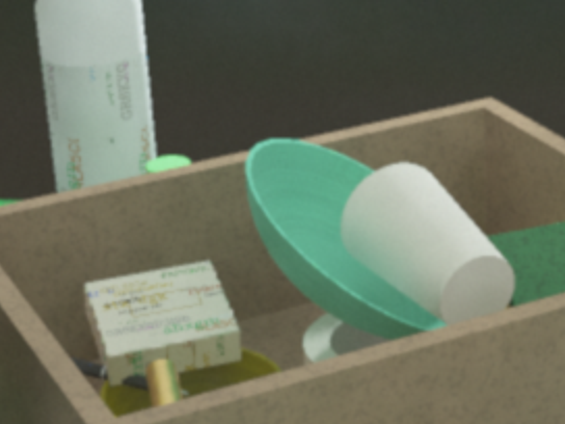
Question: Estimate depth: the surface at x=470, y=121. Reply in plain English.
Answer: As far as I can tell, the surface at x=470, y=121 is 47.5 inches from the camera.

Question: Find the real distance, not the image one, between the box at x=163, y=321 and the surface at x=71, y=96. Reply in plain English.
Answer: A straight line from the box at x=163, y=321 to the surface at x=71, y=96 would be 10.1 inches long.

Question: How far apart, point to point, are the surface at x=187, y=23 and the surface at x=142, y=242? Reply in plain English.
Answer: The Euclidean distance from the surface at x=187, y=23 to the surface at x=142, y=242 measures 20.4 inches.

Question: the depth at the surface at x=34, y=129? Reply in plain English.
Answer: Relative to the camera, the surface at x=34, y=129 sits at a depth of 66.1 inches.

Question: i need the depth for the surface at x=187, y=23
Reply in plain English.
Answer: The surface at x=187, y=23 appears at a camera distance of 63.4 inches.

